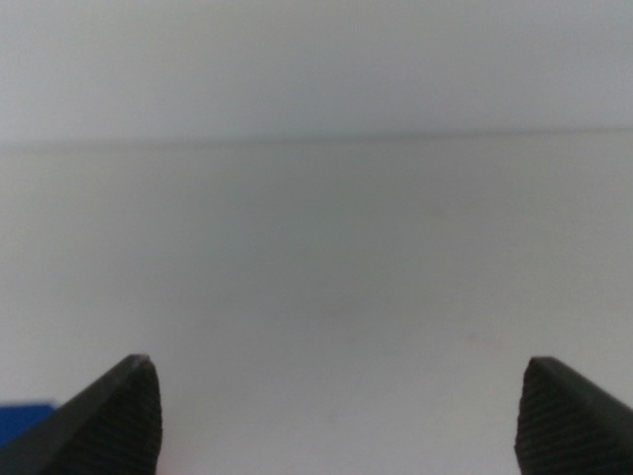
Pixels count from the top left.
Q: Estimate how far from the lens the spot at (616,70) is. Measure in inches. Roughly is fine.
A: 22 inches
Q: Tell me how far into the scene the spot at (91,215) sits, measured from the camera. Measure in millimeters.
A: 620 millimeters
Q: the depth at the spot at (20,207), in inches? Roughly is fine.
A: 25 inches
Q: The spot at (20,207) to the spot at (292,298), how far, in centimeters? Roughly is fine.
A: 32 centimeters
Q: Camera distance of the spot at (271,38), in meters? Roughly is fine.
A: 0.55 meters
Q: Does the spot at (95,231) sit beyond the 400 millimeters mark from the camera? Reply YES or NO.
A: YES
